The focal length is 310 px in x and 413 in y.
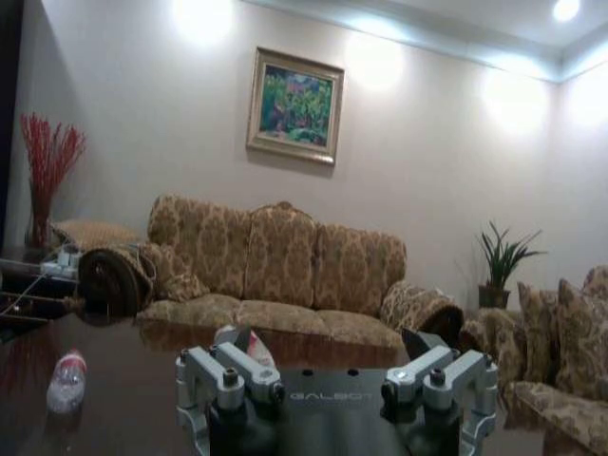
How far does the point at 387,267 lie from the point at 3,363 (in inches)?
88.46

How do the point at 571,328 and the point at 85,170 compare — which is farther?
the point at 85,170

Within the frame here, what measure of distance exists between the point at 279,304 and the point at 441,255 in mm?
1658

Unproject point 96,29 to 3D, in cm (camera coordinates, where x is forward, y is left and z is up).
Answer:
(250.5, 173.2, 124.3)

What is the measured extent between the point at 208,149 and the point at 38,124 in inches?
46.90

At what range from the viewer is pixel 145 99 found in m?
2.573

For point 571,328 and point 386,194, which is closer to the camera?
point 571,328

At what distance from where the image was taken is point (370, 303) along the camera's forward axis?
246.2 centimetres

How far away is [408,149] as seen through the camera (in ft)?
9.537

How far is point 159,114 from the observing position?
2590mm

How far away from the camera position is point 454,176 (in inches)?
117.09

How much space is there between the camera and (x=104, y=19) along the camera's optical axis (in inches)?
98.91

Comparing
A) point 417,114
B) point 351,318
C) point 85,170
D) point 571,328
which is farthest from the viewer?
point 417,114

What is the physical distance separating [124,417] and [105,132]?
240.6cm

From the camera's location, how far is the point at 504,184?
305.0 cm

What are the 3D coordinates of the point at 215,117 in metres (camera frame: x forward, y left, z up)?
(2.659, 0.800, 0.746)

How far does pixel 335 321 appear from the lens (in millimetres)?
2083

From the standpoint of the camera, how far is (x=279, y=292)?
236.7cm

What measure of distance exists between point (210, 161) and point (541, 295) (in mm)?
2431

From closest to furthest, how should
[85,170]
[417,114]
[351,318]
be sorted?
1. [351,318]
2. [85,170]
3. [417,114]

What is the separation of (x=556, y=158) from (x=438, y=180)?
123.1 cm

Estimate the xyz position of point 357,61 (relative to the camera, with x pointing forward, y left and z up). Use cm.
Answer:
(282.6, -45.6, 117.7)
